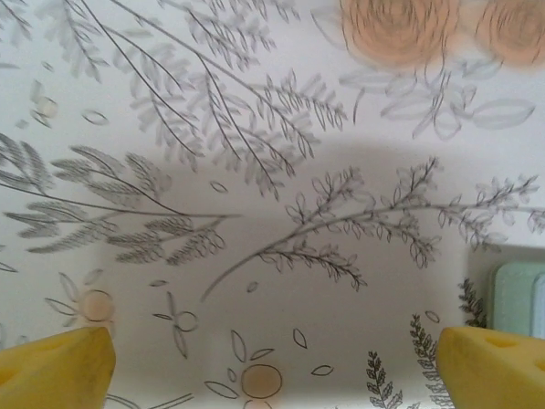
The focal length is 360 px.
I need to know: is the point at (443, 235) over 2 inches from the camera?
yes
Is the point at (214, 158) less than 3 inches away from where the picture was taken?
no
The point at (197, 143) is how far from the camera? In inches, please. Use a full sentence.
The point at (197, 143) lies at roughly 4.6 inches from the camera.
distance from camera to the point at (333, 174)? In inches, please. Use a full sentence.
The camera is separated from the point at (333, 174) by 4.5 inches.
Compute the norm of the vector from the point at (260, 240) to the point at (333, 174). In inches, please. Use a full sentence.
Between the point at (260, 240) and the point at (333, 174), the distance is 1.2 inches.
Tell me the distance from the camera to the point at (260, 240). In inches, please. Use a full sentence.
From the viewpoint of this photo, the point at (260, 240) is 4.5 inches away.
